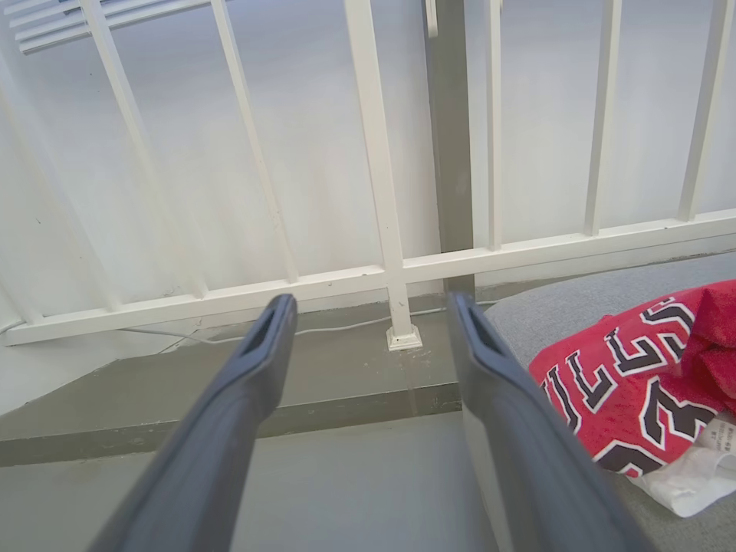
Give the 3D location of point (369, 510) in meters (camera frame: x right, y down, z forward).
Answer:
(0.002, 0.368, 0.582)

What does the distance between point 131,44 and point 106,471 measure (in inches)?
35.09

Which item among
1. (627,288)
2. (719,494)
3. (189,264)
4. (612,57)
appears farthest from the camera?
(189,264)

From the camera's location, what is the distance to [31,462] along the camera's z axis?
29.54 inches

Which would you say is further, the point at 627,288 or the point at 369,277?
the point at 369,277

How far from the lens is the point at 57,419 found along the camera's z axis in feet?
2.508

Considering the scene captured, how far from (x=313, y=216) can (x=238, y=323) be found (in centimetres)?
37.7

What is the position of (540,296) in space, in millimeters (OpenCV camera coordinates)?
(201, 24, 442)

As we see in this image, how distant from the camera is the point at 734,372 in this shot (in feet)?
0.698

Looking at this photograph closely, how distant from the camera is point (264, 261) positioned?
1.004 metres

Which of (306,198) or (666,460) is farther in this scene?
(306,198)

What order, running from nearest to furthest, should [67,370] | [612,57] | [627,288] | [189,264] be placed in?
[627,288]
[612,57]
[189,264]
[67,370]

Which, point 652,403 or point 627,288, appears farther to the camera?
point 627,288

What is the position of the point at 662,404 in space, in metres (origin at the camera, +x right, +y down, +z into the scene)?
(0.179, 0.078, 0.228)

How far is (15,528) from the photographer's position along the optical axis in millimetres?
623

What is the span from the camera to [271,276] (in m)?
1.021

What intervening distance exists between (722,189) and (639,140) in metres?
0.279

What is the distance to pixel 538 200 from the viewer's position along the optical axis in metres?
0.954

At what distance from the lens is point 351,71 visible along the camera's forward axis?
0.803 meters

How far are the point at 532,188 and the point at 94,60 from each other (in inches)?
41.16

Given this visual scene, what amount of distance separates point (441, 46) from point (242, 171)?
20.45 inches

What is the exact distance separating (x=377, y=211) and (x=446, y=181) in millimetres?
261

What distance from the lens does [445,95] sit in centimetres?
78.6
